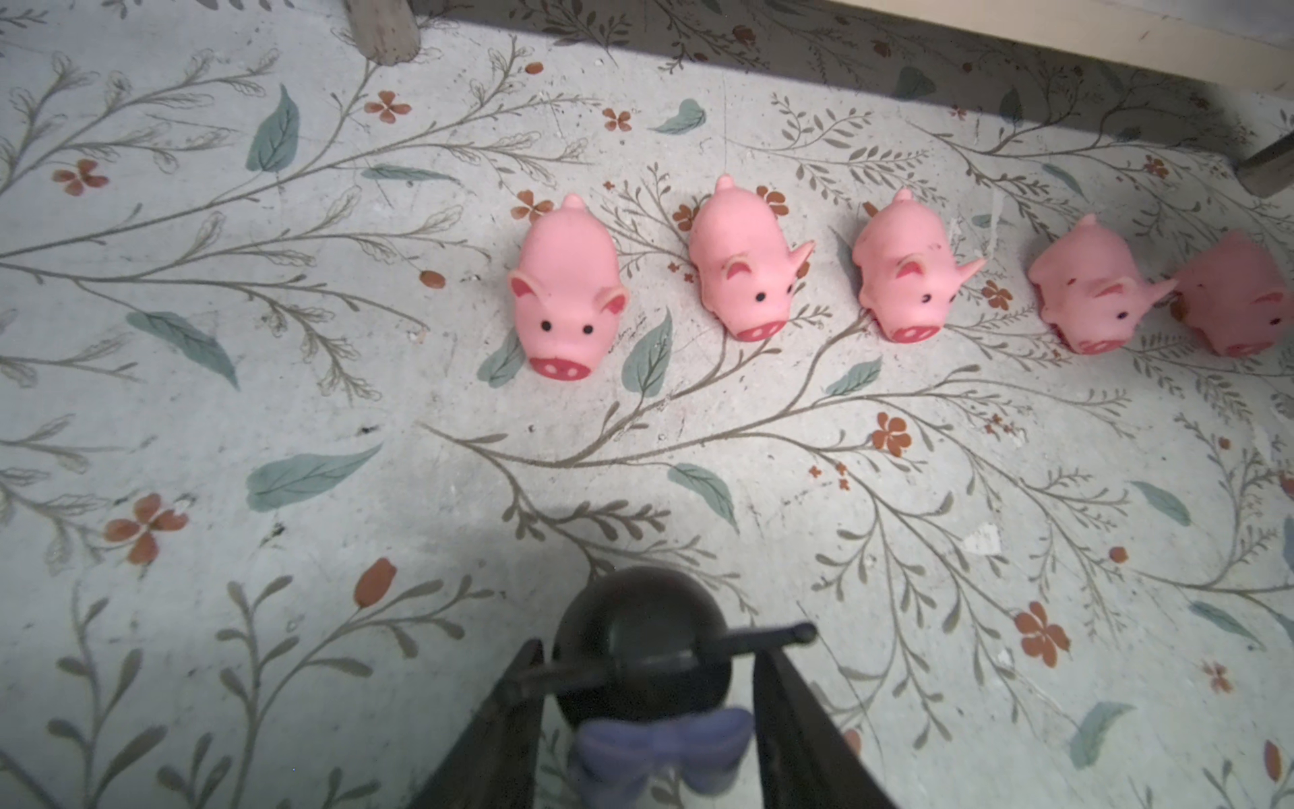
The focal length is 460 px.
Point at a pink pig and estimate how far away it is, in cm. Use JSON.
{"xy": [573, 298], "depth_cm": 12.4}
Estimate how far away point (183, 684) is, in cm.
10.2
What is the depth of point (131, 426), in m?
0.116
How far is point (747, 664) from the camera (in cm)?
12.7
